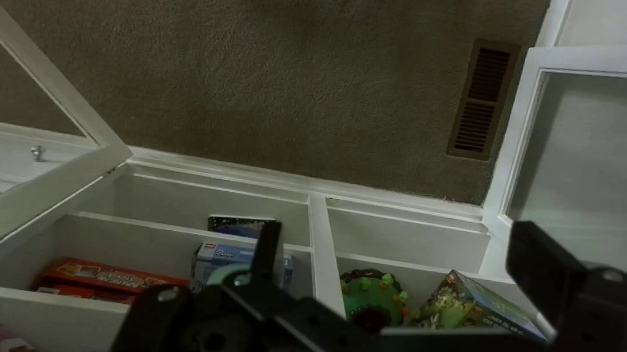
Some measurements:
the surface at 507,88 z-depth = 119.6cm
distant one of the surface at 113,101, the surface at 344,293 = the surface at 113,101
estimated depth of the surface at 487,225 = 121.3cm
the surface at 548,115 camera range = 110.0cm
the surface at 267,162 camera range = 124.9cm
the surface at 10,42 distance to camera = 97.6cm
spatial distance the surface at 344,293 to the surface at 507,88 = 76.2cm
dist the surface at 10,42 to the surface at 113,101 = 26.9cm
